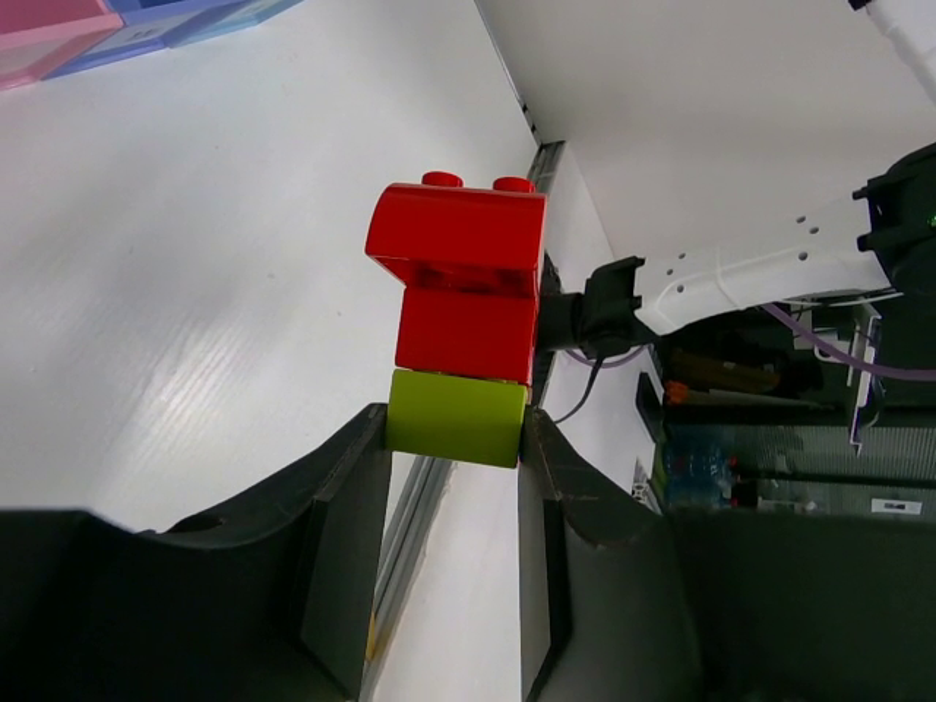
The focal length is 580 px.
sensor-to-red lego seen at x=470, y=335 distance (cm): 14
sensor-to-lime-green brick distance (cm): 13
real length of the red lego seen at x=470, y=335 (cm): 3
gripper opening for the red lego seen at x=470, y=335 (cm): 2
